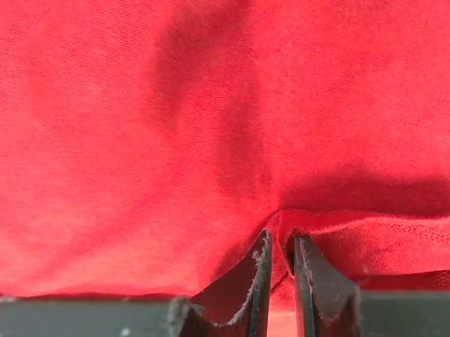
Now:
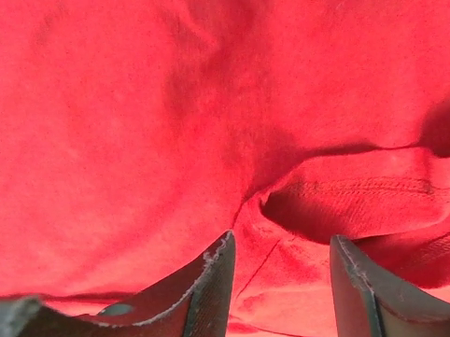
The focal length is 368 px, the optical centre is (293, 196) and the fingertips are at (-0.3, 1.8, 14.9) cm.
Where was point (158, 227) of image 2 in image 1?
[145, 219]
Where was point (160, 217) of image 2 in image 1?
[148, 207]
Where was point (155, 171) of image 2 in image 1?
[143, 151]
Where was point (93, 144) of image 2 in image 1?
[64, 113]
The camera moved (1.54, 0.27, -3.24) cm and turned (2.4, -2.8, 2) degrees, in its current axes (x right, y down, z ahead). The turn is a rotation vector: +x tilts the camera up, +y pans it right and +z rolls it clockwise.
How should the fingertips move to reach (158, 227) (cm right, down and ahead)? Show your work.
Match in image 1: (145, 219)
Lens distortion: small
With the camera's turn undone = (145, 219) rotated by (-2.4, 2.8, -2) degrees = (166, 239)
Parallax in y = 239 - 227 = 12 px
Pixels from centre = 239 - 196 = 43 px
Depth = (focal length * move down - pixels from centre * move ahead) / parallax = (368 * 0.27 - 43 * (-3.24)) / 12 = (99.36 - (-139.32)) / 12 = 238.68 / 12 = 19.9 cm
Right of the camera = (x - centre x) * depth / focal length = (158 - 293) * 19.9 / 368 = -7.3 cm
Down from the camera = (y - centre y) * depth / focal length = (227 - 196) * 19.9 / 368 = 1.7 cm
From the fingertips = (right, down, depth) - fingertips = (-7.3, 1.7, 19.9) - (-0.3, 1.8, 14.9) = (-7.0, -0.1, 5.0) cm
Between the fingers? no
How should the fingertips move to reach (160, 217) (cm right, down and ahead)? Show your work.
Match in image 1: (148, 207)
Lens distortion: small
With the camera's turn undone = (148, 207) rotated by (-2.4, 2.8, -2) degrees = (169, 227)
Parallax in y = 227 - 217 = 10 px
Pixels from centre = 227 - 196 = 31 px
Depth = (focal length * move down - pixels from centre * move ahead) / parallax = (368 * 0.27 - 31 * (-3.24)) / 10 = (99.36 - (-100.44)) / 10 = 199.8 / 10 = 20.0 cm
Right of the camera = (x - centre x) * depth / focal length = (160 - 293) * 20.0 / 368 = -7.2 cm
Down from the camera = (y - centre y) * depth / focal length = (217 - 196) * 20.0 / 368 = 1.1 cm
From the fingertips = (right, down, depth) - fingertips = (-7.2, 1.1, 20.0) - (-0.3, 1.8, 14.9) = (-6.9, -0.7, 5.1) cm
Between the fingers? no
